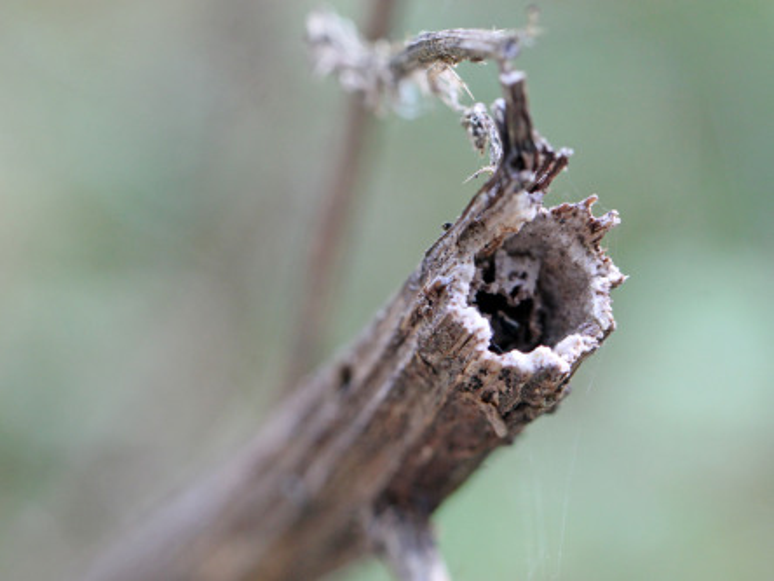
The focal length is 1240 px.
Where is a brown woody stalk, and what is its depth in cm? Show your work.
Pixel: (408, 395)
Opposite edges: (89, 578), (591, 201)
Apparent size = sqrt((591 - 89)^2 + (578 - 201)^2) = 628 px
True size ≈ 4.0 cm
Distance from the camera = focal length * true size / apparent size = 1240 * 4.0 / 628 = 7.9 cm
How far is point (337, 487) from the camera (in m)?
0.093
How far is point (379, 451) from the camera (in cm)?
8.6
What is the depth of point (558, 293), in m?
0.071
